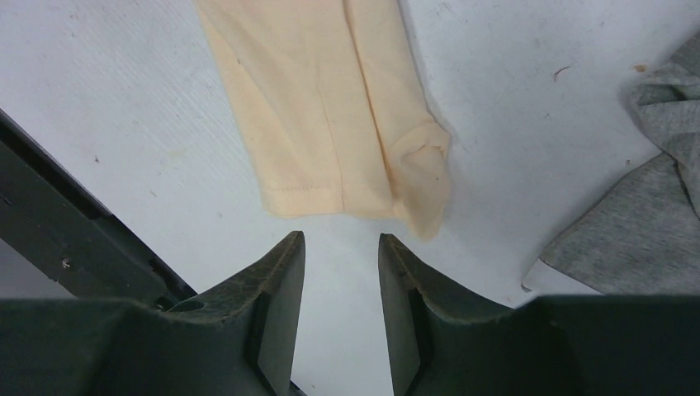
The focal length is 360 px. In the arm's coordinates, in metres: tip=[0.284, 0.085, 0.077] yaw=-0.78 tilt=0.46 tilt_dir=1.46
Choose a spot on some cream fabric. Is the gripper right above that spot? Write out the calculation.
Cream fabric: pixel (346, 140)
Spot straight below the gripper: (375, 175)
Gap right in the image ≈ -0.018 m
Gap up in the image ≈ 0.018 m
Image right, in the arm's axes = (cos(yaw), sin(yaw)) = (cos(-0.78), sin(-0.78)) = (0.711, -0.703)
Image up, in the arm's axes = (-sin(yaw), cos(yaw)) = (0.703, 0.711)
Move = gap right × image right + gap up × image up = -0.018 × (0.711, -0.703) + 0.018 × (0.703, 0.711) = (0.000, 0.025) m
Goal = tip + move = (0.284, 0.085) + (0.000, 0.025) = (0.284, 0.110) m
Distance to move = √(0.000² + 0.025²) = 0.025 m
Lined up (within 0.02 m)? 0.025 ≥ 0.02, so no
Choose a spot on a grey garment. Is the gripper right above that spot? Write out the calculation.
Grey garment: pixel (626, 251)
Spot straight below the gripper: (375, 175)
Gap right in the image ≈ 0.131 m
Gap up in the image ≈ -0.021 m
Image right, in the arm's axes = (cos(yaw), sin(yaw)) = (cos(-0.78), sin(-0.78)) = (0.711, -0.703)
Image up, in the arm's axes = (-sin(yaw), cos(yaw)) = (0.703, 0.711)
Move = gap right × image right + gap up × image up = 0.131 × (0.711, -0.703) + (-0.021) × (0.703, 0.711) = (0.078, -0.107) m
Goal = tip + move = (0.284, 0.085) + (0.078, -0.107) = (0.362, -0.022) m
Distance to move = √(0.078² + (-0.107)²) = 0.132 m
Lined up (within 0.02 m)? 0.132 ≥ 0.02, so no
